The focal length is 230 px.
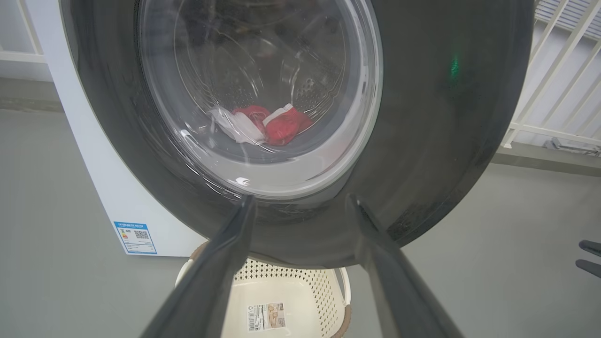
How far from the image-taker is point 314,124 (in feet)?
1.510

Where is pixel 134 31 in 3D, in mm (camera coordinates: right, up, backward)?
(-226, 205, -293)

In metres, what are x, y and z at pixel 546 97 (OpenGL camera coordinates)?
(1.484, 0.518, -1.308)

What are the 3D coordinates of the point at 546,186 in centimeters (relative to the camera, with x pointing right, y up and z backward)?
(148.2, -2.0, -132.3)

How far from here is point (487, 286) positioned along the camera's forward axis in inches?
27.34

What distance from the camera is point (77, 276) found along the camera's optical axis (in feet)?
1.743

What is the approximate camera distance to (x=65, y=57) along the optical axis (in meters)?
0.304

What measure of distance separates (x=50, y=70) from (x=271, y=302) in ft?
1.965

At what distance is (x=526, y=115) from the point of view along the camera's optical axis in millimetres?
1368

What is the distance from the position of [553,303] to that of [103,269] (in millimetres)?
1301

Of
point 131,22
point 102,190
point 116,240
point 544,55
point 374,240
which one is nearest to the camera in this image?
point 374,240

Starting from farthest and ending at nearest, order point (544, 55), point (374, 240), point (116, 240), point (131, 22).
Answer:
1. point (544, 55)
2. point (116, 240)
3. point (131, 22)
4. point (374, 240)

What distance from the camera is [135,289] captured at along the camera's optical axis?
20.89 inches

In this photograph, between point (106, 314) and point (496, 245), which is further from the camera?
point (496, 245)

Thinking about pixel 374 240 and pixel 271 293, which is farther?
pixel 271 293

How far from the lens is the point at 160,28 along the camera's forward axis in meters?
0.320

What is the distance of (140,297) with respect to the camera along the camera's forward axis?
1.702 ft

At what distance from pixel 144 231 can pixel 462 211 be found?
1172 millimetres

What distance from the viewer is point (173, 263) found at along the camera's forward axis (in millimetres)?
600

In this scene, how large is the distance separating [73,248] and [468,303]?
3.638 feet

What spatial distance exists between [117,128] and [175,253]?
0.356 meters

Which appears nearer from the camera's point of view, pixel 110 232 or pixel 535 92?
pixel 110 232

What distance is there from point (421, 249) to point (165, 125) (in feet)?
2.710
